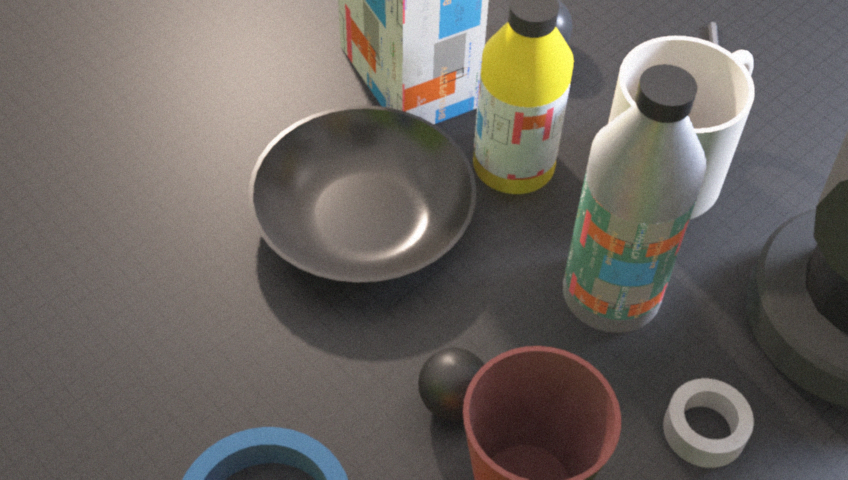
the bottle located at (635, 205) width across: 62 mm
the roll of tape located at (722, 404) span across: 48 mm
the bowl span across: 149 mm
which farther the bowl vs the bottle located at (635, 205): the bowl
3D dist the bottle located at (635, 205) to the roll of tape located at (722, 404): 147 mm
